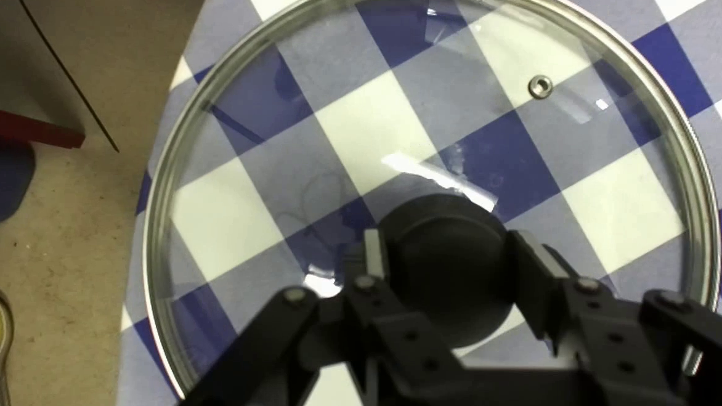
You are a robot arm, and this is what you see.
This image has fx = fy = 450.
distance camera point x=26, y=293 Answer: 93.5 cm
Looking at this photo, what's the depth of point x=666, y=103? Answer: 20.4 cm
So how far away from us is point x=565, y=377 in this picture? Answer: 9.4 cm
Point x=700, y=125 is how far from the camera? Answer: 20.9 cm
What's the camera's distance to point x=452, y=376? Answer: 8.4 cm
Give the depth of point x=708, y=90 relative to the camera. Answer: 20.8 cm
